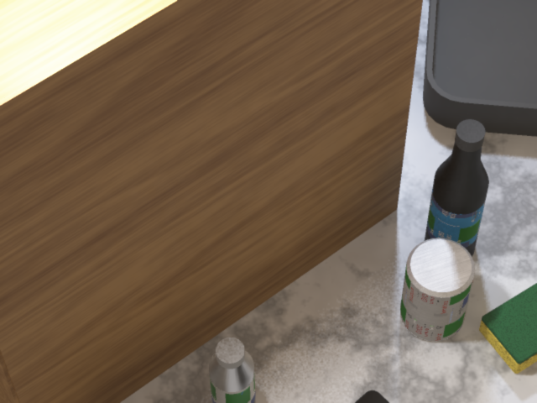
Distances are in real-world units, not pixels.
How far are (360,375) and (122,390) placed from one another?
10.38 inches

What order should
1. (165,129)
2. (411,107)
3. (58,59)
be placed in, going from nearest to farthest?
(58,59) → (165,129) → (411,107)

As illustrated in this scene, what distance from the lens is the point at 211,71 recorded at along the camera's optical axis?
1230 millimetres

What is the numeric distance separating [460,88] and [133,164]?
0.666m

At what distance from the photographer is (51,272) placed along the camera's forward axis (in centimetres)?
128.8

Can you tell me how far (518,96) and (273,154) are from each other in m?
0.502

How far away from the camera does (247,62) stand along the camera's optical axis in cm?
125.9

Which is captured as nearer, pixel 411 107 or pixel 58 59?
pixel 58 59

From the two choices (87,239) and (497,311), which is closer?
(87,239)

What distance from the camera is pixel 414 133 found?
5.802ft

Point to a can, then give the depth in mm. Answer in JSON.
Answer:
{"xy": [436, 289], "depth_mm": 1523}

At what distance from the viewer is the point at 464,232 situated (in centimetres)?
160.2

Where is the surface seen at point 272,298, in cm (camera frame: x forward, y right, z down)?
(164.5, 0.4, 11.2)

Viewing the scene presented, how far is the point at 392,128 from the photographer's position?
1543 millimetres

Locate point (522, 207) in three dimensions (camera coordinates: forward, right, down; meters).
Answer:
(1.708, 0.304, 0.008)

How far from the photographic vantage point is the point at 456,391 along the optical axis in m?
1.579

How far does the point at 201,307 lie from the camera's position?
60.77 inches

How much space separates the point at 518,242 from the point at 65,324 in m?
0.583
